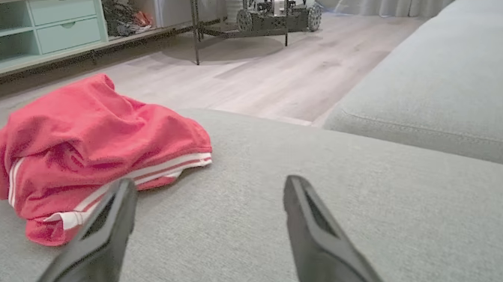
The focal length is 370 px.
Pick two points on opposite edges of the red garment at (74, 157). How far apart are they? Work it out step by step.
Actual size ~ 18.4 cm
Edge pixels: (1, 198), (165, 108)
Apparent size = sqrt((165 - 1)**2 + (198 - 108)**2) = 187 px
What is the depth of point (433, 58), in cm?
76.6
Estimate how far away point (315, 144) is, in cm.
43.6
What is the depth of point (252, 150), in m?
0.432
